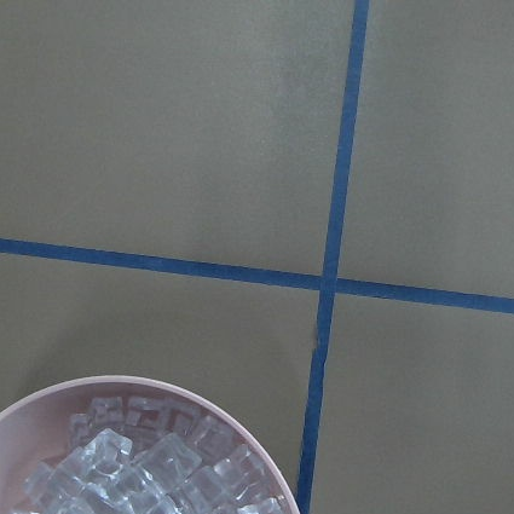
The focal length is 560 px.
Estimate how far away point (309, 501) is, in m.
0.369
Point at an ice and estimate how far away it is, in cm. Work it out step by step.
Pixel: (211, 438)
Opposite edges: (195, 428), (228, 452)
Apparent size = sqrt((228 - 195)^2 + (452 - 428)^2) = 41 px
Physical size: about 2.3 cm
Depth = focal length * physical size / apparent size = 560 * 2.3 / 41 = 31.4 cm
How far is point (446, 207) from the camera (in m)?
0.384
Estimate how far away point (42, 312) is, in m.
0.393
